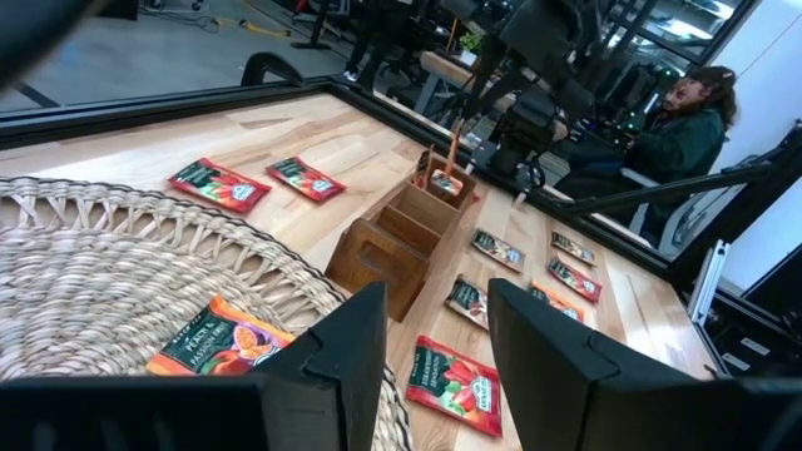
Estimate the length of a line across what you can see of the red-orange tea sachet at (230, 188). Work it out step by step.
Physical size ≈ 7.4 cm
Edges: (182, 169), (257, 199)
Size in pixels = √((257 - 182)² + (199 - 169)²) = 81 px
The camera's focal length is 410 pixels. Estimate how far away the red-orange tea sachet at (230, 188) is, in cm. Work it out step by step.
Distance = focal length × physical size / size in pixels = 410 × 7.4 / 81 = 37.5 cm
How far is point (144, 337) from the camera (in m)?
0.228
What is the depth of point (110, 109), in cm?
39.1
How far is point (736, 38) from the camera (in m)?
2.964
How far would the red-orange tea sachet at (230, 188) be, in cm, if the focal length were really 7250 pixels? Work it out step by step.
Distance = focal length × physical size / size in pixels = 7250 × 7.4 / 81 = 662.3 cm
